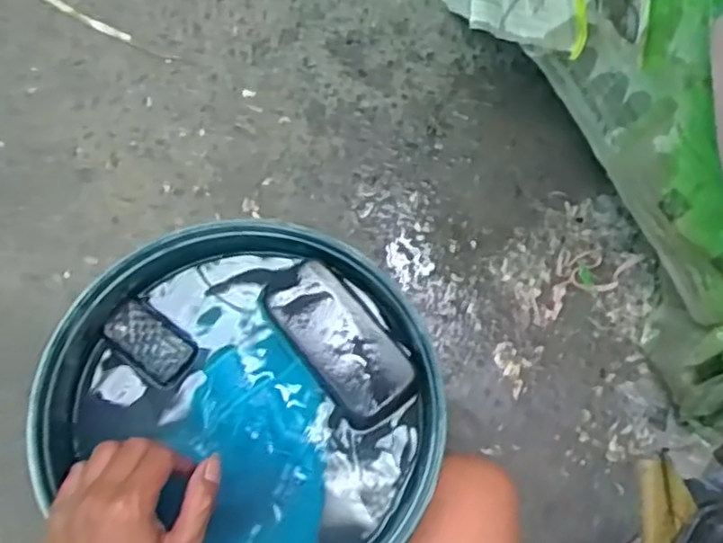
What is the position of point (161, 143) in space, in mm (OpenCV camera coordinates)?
(-265, -170, 941)

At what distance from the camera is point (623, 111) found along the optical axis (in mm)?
768

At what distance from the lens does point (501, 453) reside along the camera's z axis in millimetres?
852

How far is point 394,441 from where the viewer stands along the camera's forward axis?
0.626 m

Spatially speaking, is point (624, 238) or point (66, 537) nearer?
point (66, 537)

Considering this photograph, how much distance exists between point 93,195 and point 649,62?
66.5cm

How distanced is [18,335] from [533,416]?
630 mm

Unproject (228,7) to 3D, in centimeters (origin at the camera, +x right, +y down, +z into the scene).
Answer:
(-18.5, -36.7, 99.0)

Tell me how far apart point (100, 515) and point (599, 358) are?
631 mm

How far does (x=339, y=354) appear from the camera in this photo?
22.50 inches

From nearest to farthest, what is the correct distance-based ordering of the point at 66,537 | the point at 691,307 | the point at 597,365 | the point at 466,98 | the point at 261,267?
1. the point at 66,537
2. the point at 261,267
3. the point at 691,307
4. the point at 597,365
5. the point at 466,98

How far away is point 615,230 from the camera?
92.9 centimetres

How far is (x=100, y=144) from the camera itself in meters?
0.950

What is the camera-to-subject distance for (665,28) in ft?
1.924

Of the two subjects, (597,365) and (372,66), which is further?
(372,66)

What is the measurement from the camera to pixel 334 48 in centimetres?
98.4

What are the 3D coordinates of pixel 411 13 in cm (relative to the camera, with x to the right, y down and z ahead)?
(7.0, -36.2, 99.6)

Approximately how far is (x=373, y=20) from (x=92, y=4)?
0.421m

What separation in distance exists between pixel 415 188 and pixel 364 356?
16.29 inches

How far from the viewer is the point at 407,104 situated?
3.176 feet

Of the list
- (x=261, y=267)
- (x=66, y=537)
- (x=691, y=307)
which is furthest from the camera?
(x=691, y=307)

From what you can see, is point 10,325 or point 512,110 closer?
point 10,325

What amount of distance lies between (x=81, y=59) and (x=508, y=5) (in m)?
0.566
